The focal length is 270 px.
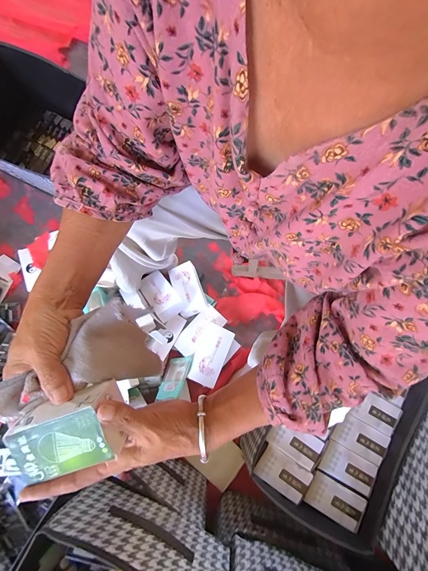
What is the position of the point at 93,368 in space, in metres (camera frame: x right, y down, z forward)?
(-0.114, 0.079, 0.251)

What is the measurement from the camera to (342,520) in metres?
0.577

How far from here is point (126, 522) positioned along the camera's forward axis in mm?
431

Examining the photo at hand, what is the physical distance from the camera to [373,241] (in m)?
0.174

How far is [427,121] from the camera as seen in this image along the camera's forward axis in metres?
0.118

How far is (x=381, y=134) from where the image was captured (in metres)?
0.132

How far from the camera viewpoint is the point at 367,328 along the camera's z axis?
0.224m

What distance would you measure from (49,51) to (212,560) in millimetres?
1529

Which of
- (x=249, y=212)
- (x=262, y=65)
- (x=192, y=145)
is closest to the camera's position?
(x=262, y=65)

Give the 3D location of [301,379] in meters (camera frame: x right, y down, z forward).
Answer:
(0.085, 0.092, 0.259)

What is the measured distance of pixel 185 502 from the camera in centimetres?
55.6

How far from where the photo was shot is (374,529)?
0.528 metres

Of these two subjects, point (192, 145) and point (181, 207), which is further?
point (181, 207)

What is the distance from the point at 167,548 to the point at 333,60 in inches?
23.82

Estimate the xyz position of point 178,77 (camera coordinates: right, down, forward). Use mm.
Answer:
(-26, -153, 196)

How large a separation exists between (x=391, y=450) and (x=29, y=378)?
711 mm

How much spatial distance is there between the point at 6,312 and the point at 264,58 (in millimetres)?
887

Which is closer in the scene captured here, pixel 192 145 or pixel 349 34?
pixel 349 34

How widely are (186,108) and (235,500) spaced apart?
2.668ft

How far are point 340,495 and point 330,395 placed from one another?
0.506 meters

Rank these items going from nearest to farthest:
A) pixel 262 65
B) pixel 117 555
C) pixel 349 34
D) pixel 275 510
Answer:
1. pixel 349 34
2. pixel 262 65
3. pixel 117 555
4. pixel 275 510

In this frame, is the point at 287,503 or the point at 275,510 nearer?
the point at 287,503

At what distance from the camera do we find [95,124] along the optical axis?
0.872ft
